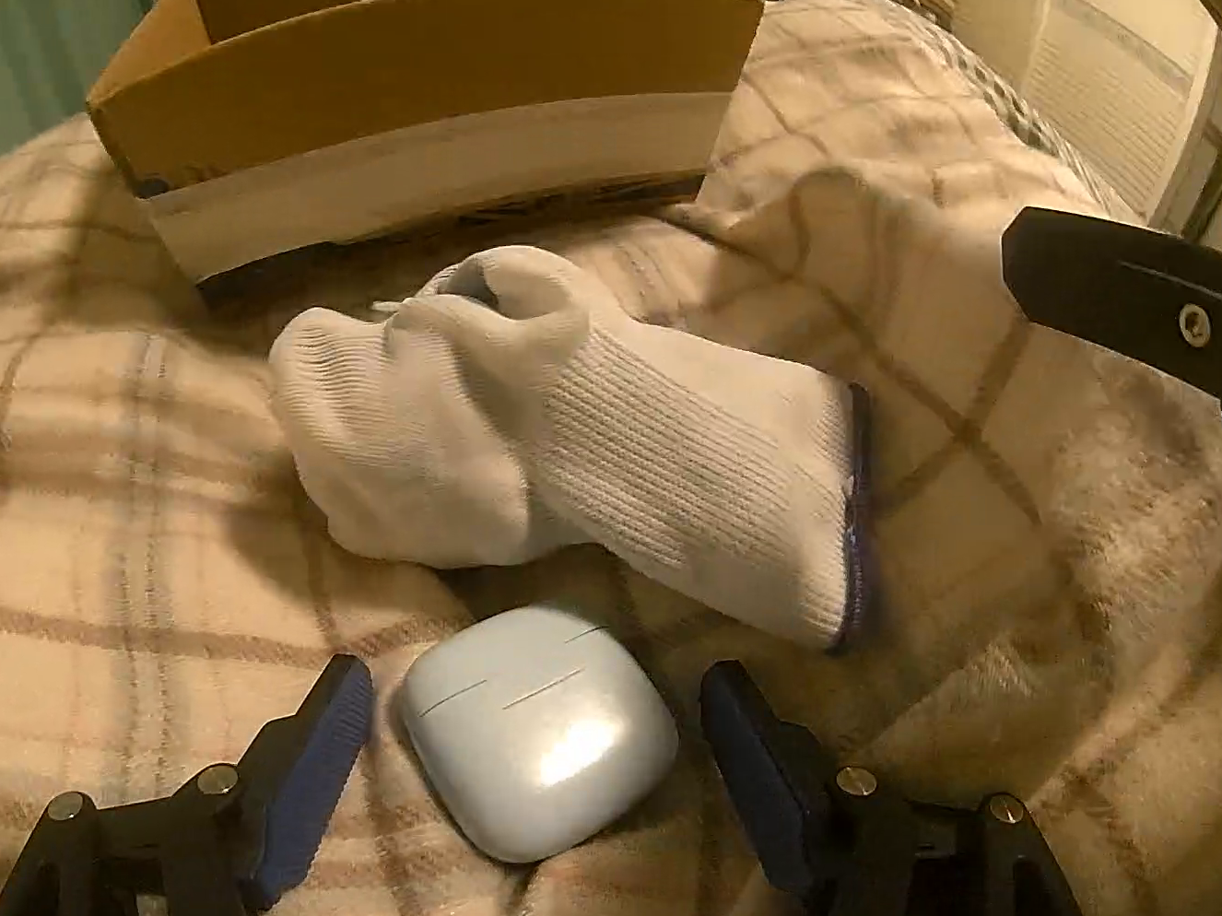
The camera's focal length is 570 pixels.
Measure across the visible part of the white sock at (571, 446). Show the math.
Physical size ~ 5.3 cm
Endpoints: (551, 551), (604, 287)
Apparent size = sqrt((604 - 551)**2 + (551 - 287)**2) = 269 px
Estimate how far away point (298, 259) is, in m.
0.18
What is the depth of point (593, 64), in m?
0.14
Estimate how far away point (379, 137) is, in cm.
14.0
